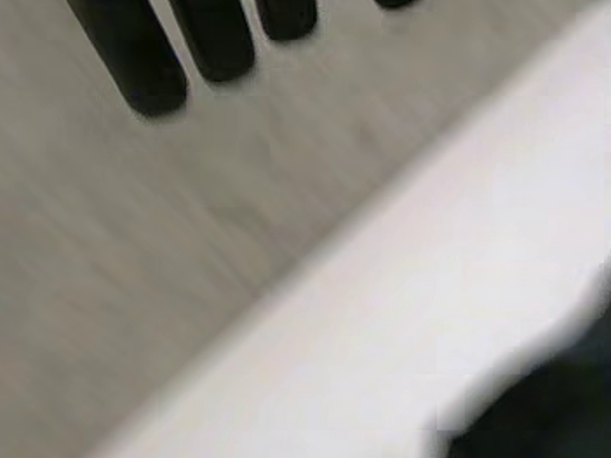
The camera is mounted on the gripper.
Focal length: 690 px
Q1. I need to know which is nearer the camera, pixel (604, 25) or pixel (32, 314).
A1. Pixel (32, 314)

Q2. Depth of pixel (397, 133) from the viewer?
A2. 83.6 cm

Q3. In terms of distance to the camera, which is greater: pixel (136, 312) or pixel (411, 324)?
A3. Pixel (136, 312)

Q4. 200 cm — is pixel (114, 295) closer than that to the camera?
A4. Yes

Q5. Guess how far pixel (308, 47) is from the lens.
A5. 78.7 cm

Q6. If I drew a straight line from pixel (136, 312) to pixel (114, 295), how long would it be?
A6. 3.0 cm

